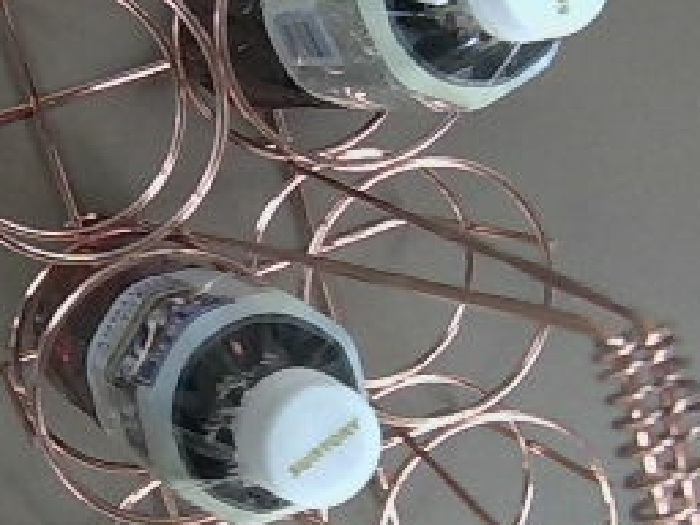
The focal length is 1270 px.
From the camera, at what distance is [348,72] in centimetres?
37.7

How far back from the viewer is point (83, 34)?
46.7 centimetres

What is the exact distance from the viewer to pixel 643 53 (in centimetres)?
55.1

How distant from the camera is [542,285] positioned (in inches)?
21.78

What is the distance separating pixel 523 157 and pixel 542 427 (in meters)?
0.119

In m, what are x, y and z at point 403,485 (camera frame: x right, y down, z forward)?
(0.023, 0.095, 0.545)

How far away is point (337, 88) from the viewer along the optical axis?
15.50 inches

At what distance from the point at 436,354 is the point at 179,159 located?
0.446 ft

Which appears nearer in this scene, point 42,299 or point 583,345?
point 42,299

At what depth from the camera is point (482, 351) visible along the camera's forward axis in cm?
54.8

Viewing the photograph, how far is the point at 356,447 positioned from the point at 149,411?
2.63 inches

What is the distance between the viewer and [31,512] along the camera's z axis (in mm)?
489

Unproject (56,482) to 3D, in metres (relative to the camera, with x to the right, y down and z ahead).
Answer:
(-0.116, 0.087, 0.491)

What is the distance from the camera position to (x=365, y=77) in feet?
1.215

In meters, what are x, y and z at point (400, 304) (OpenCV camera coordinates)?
(0.021, 0.018, 0.532)

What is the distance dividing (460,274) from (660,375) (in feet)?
0.643

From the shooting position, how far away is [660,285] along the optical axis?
0.574 m

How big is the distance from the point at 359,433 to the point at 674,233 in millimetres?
295

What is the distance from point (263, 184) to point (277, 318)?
16.4 cm
